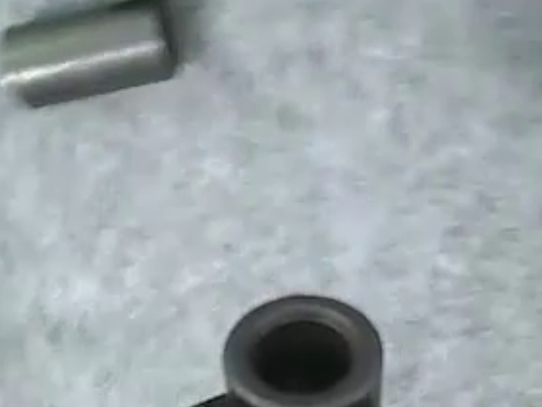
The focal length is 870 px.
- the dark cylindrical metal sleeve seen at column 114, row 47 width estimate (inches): 0.7
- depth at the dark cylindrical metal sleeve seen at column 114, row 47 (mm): 182
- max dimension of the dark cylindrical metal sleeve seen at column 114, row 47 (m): 0.036
